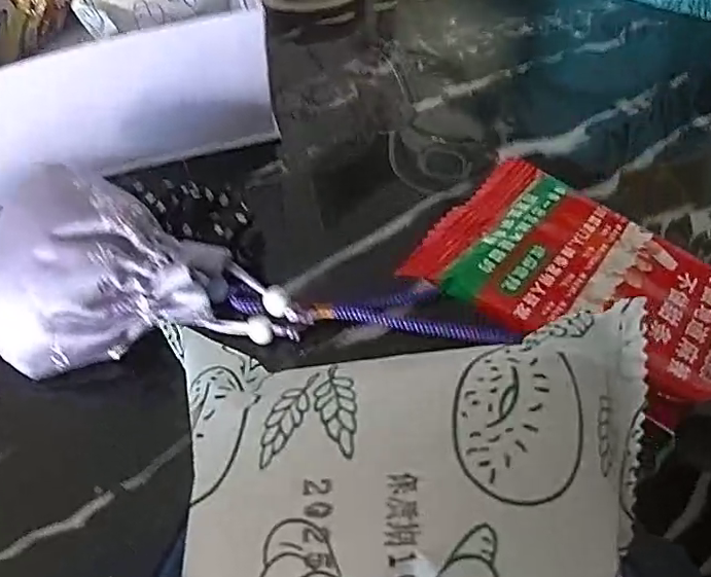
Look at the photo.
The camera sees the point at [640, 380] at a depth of 9.6 centimeters.
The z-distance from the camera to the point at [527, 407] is 8.7 centimeters.
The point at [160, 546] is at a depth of 8.6 centimeters.
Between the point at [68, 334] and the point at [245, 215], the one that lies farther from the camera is the point at [245, 215].
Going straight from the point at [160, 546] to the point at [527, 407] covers 5.8 centimeters.
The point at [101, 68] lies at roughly 21.2 centimeters from the camera.
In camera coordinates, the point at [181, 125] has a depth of 24.1 centimeters.
